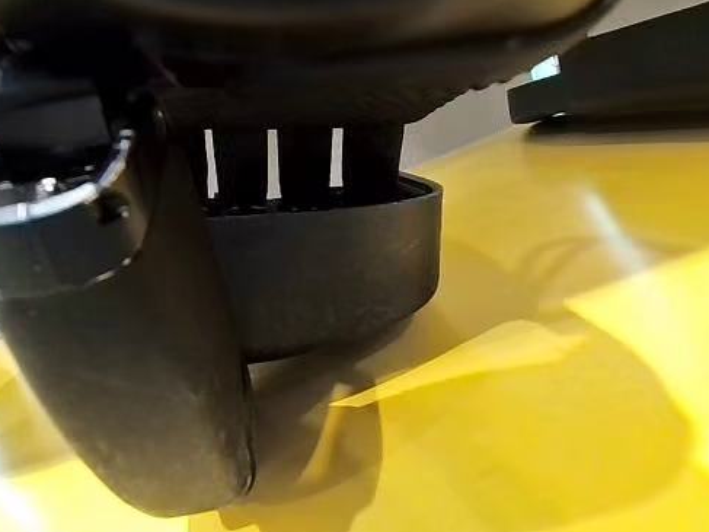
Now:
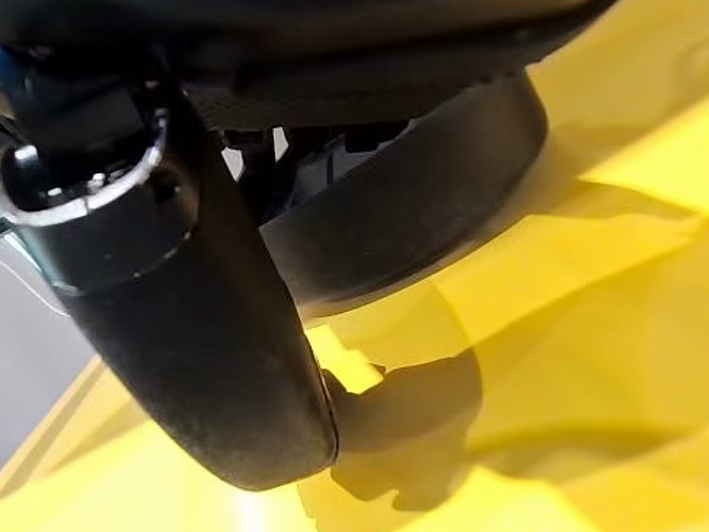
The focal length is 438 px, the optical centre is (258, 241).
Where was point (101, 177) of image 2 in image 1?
moved
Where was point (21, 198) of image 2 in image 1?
on the gripper
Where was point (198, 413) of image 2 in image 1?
on the gripper
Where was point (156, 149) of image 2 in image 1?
moved
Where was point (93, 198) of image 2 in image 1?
moved
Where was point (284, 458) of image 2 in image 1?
on the gripper
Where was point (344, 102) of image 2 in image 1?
on the gripper
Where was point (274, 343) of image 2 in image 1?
on the gripper
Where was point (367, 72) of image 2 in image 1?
on the gripper
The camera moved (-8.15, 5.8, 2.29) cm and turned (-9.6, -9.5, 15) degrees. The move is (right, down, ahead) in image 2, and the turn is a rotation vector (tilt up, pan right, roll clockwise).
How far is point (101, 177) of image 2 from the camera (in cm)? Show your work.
Same point in image 1: it moved, so can't triangulate
Depth by eye: about 5.8 cm
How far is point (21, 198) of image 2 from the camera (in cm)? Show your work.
Same point in image 1: it moves with the camera, so can't triangulate
Depth by eye: about 5.7 cm
